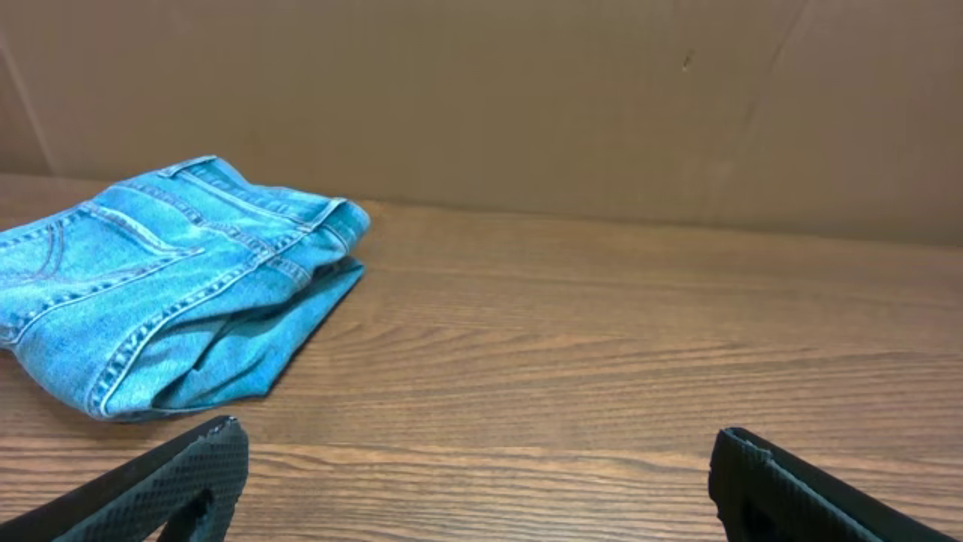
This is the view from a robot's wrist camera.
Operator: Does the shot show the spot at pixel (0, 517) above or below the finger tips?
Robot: The spot at pixel (0, 517) appears below the finger tips in the shot.
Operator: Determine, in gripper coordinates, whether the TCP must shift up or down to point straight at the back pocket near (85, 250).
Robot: It's down in the gripper's frame.
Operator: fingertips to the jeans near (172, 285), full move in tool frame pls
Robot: Shift 198 mm to the left, 71 mm down and 203 mm forward.
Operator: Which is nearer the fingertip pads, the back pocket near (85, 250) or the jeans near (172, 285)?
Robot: The jeans, it's closer.
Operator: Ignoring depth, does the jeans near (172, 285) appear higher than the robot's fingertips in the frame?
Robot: Yes.
